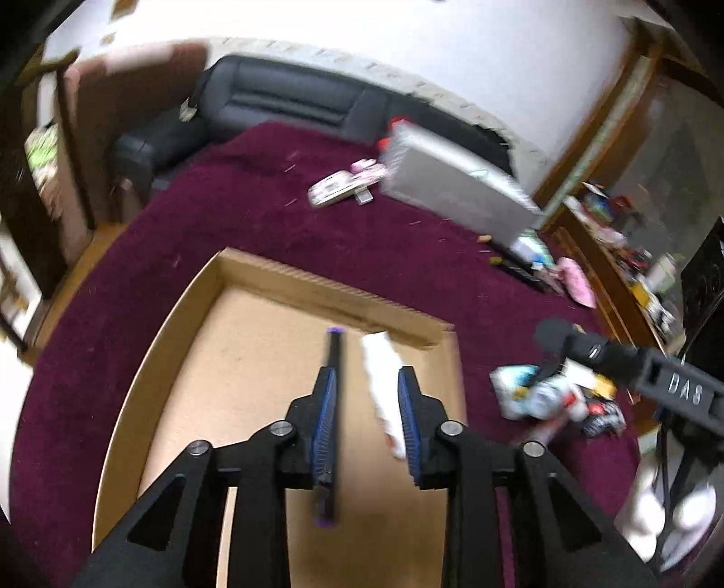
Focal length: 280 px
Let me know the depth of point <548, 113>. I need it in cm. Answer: 111.9
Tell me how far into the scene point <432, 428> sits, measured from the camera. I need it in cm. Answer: 8.0
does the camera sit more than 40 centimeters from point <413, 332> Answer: Nope
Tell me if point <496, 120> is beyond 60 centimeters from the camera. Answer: Yep
